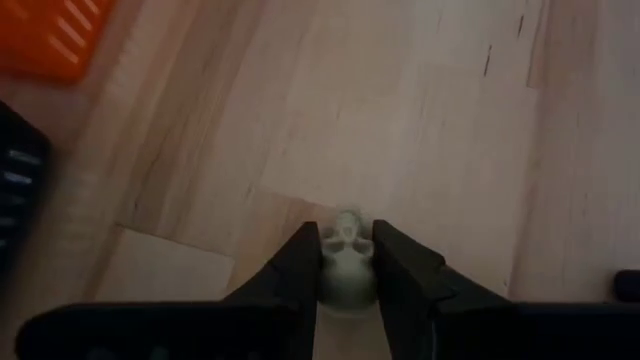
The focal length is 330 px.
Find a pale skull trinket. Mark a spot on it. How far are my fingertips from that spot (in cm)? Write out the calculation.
Where the fingertips would meet: at (352, 239), depth ≈ 11.0 cm
Pale skull trinket: at (348, 264), depth ≈ 9.0 cm
Ahead = object depth - fingertip depth = 9.0 - 11.0 = -2.0 cm
Right of the fingertips ≈ -0.3 cm
Down from the fingertips ≈ 0.4 cm
Straight-line distance = √(ahead² + right² + down²) = √((-2.0)² + (-0.3)² + 0.4²) = 2.1 cm
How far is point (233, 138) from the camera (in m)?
0.117
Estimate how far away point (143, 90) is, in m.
0.120
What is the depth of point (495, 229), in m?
0.110
